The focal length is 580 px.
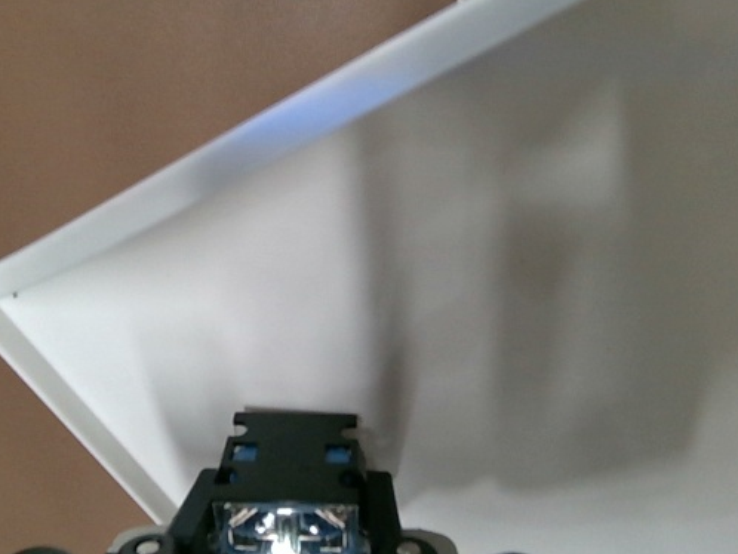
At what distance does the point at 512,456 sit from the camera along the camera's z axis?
0.475 feet

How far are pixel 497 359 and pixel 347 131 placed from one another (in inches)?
2.44

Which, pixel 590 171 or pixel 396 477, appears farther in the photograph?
pixel 396 477

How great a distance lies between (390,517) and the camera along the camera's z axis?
13.1 centimetres

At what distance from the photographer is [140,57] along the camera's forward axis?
1.031 feet

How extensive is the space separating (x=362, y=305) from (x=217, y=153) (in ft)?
0.15

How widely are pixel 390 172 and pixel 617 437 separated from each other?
85 mm

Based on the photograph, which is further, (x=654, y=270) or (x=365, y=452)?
(x=365, y=452)

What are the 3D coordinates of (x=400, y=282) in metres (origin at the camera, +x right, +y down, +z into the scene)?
(0.007, 0.001, 0.129)

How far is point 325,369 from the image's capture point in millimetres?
138

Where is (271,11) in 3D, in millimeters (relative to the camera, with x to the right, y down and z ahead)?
(-51, -139, 301)

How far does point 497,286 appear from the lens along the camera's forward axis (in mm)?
128

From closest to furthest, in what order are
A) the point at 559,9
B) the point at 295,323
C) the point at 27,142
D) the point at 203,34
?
the point at 559,9 < the point at 295,323 < the point at 203,34 < the point at 27,142

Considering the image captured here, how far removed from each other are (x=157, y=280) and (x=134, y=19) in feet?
0.77

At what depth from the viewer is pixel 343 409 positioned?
14.3 centimetres

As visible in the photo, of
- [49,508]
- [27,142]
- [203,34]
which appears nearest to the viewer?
[203,34]

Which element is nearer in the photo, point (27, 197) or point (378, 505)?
point (378, 505)

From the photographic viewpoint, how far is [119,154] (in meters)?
0.34

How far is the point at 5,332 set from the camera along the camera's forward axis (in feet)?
0.47

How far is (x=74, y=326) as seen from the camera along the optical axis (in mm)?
141

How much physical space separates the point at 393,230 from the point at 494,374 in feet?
0.14

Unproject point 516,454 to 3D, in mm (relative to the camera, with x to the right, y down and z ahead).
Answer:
(37, 44, 144)

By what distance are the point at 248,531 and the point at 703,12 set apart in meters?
0.13
